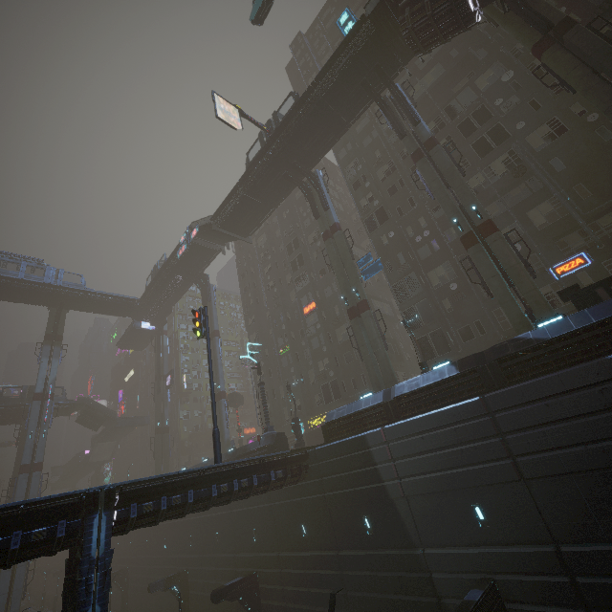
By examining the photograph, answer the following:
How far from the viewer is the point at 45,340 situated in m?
45.8

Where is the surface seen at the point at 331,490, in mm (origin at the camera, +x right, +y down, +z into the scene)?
(1658, 12041, 20016)

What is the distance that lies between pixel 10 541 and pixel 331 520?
1609 centimetres

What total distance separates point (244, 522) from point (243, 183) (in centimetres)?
3246

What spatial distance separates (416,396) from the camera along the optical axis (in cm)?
1761

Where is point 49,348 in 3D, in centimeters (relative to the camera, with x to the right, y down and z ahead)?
(-3831, 635, 4566)

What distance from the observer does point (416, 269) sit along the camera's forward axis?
29562mm

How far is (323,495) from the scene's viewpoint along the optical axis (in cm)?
2042

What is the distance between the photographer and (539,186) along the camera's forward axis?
82.5ft

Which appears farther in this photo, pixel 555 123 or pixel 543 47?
pixel 555 123

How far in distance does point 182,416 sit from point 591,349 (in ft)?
224

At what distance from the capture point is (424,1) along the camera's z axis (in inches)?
812

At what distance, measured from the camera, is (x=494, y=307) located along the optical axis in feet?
82.2

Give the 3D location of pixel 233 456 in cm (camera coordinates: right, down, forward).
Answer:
(-698, 1456, 2958)

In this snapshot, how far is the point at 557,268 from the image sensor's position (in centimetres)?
2248

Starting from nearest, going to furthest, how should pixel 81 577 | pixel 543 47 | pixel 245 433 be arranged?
pixel 81 577
pixel 543 47
pixel 245 433

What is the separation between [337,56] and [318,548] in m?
36.4

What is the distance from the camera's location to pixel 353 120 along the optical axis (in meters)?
29.1

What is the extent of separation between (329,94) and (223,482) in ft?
100

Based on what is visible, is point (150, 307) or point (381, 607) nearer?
point (381, 607)

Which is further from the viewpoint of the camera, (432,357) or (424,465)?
(432,357)

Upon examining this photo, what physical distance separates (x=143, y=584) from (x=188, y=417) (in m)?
30.9

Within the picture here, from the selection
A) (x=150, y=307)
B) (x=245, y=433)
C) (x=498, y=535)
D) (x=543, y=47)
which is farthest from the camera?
(x=245, y=433)
